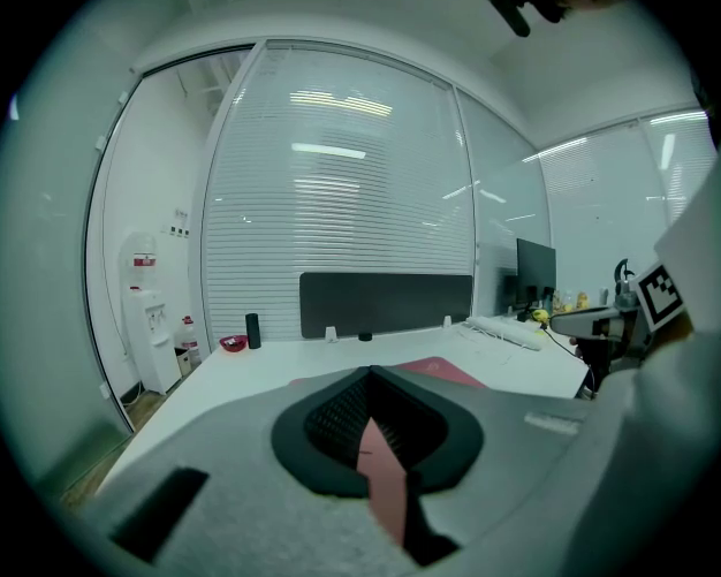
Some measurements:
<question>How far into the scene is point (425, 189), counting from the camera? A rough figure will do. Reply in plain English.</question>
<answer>Close to 694 mm.</answer>
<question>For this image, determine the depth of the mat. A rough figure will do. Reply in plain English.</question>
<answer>427 mm or so.</answer>
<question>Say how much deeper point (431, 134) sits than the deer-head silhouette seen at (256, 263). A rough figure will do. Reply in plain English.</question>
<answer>I can't find the deer-head silhouette in this picture.</answer>
